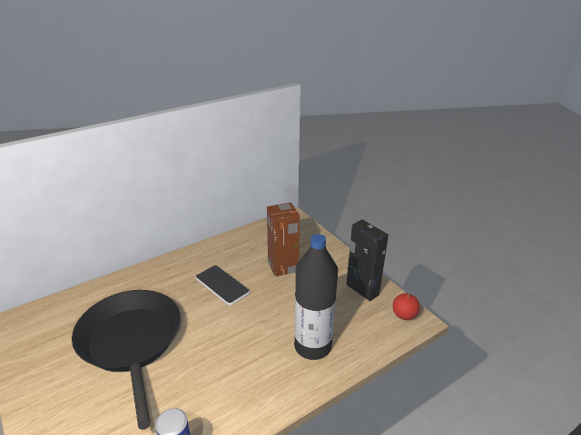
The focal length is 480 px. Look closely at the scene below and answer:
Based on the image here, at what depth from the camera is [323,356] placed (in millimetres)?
1082

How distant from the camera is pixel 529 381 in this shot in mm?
1894

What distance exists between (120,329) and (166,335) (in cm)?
11.6

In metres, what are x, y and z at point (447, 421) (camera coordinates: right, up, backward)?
(0.578, -0.755, -1.745)

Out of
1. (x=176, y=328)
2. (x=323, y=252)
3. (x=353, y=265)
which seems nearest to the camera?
(x=323, y=252)

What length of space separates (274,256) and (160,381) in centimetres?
42.3

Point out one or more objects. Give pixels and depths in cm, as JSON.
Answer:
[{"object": "pan", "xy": [128, 336], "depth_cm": 112.8}, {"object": "box", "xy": [366, 259], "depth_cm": 118.5}, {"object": "phone", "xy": [222, 285], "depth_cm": 127.4}]

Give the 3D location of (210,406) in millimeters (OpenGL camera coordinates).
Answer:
(-165, -389, -980)

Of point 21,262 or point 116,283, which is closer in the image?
point 21,262

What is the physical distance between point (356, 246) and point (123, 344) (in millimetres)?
603

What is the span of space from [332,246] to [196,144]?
0.496 metres

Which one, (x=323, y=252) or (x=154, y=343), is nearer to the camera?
(x=323, y=252)

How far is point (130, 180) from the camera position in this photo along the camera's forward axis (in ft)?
4.061

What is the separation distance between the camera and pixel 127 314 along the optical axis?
1187mm

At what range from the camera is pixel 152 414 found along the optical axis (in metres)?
0.964

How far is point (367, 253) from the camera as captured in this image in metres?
1.173

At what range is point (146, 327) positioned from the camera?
115.2 cm

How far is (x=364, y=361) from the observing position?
1.077 metres
